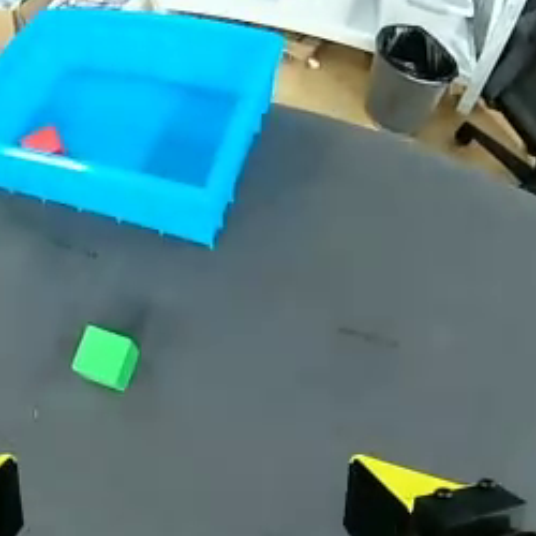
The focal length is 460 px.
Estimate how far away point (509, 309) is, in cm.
28.8
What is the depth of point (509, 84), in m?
0.775
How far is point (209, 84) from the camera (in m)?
0.366
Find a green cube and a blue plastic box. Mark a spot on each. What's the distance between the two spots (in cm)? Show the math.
Green cube: pixel (106, 356), depth ~ 26.5 cm
Blue plastic box: pixel (153, 99), depth ~ 36.7 cm
Offset across the image ~ 21.1 cm
Depth offset = 36.7 - 26.5 = 10.2 cm
Distance = sqrt(offset across the image**2 + depth offset**2) = sqrt(21.1**2 + 10.2**2) = 23.4 cm
